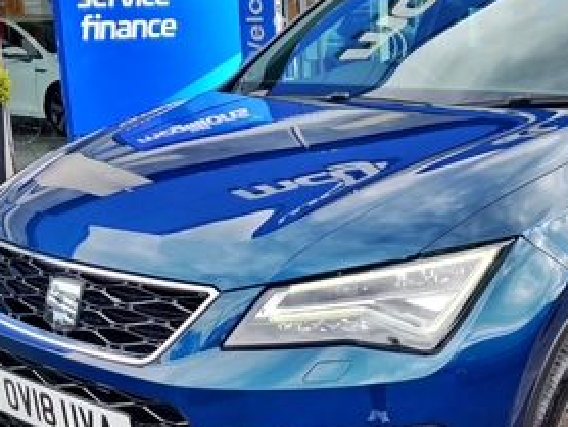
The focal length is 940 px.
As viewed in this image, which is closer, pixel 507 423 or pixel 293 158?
pixel 507 423

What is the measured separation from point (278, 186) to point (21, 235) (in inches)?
25.6

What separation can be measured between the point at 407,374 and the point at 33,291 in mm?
930

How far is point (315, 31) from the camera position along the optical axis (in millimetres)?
3569

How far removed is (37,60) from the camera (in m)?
8.04

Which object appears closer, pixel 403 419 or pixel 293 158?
pixel 403 419

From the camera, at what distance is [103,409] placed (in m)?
2.05

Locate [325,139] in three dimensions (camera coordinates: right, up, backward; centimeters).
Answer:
(11, 19, -249)

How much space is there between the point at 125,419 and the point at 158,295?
0.89ft

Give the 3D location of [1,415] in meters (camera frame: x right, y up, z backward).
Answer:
(-0.69, -0.50, -2.39)

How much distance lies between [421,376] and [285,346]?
11.1 inches

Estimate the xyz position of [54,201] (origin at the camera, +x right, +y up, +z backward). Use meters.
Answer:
(-0.57, 0.03, -2.42)

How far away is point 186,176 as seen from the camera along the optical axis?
2.36m

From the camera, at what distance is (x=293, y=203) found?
6.87 ft

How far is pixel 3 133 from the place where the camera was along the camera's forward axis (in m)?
6.93

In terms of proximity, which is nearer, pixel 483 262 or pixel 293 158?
pixel 483 262

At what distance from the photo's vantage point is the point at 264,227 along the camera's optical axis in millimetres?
2019

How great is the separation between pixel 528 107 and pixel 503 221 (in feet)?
2.22

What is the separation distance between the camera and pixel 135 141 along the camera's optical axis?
2.79 meters

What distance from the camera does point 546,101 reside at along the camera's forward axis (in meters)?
2.57

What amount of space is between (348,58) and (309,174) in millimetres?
1147
